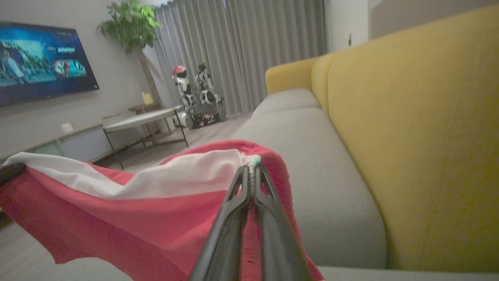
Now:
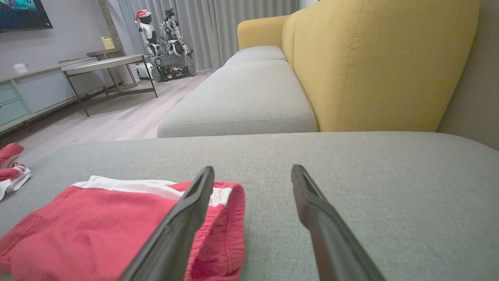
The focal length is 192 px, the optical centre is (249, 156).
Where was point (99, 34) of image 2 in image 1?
[141, 90]
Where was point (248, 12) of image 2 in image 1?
[276, 59]
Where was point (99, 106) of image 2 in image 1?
[135, 157]
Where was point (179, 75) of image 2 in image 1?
[210, 122]
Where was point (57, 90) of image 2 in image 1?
[96, 146]
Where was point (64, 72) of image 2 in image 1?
[104, 129]
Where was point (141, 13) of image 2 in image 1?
[178, 70]
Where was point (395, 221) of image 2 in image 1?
out of view
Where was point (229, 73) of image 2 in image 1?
[255, 131]
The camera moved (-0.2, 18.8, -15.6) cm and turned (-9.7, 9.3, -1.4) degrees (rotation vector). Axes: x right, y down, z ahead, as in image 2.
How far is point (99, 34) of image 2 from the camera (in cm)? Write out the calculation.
Match in image 1: (141, 90)
Lens distortion: too large to triangulate
Depth: about 276.7 cm
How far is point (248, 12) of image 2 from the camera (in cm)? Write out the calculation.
Match in image 1: (276, 59)
Lens distortion: small
Corrected for the turn = (276, 59) rotated by (9.7, -9.3, 1.4) degrees = (249, 16)
Parallax in y = 16 - 12 = 4 px, too small to triangulate
Depth: about 310.3 cm
